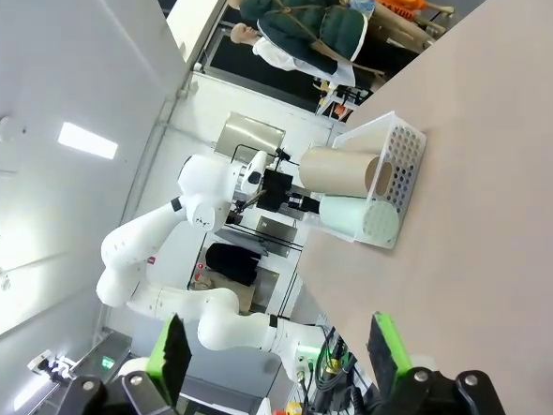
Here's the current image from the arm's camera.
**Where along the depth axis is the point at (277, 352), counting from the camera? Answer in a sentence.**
That's 0.96 metres.

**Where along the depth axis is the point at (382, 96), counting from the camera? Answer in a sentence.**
That's 0.83 metres.

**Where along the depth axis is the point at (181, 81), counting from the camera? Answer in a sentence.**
That's 4.24 metres.

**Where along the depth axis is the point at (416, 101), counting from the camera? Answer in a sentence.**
That's 0.59 metres.

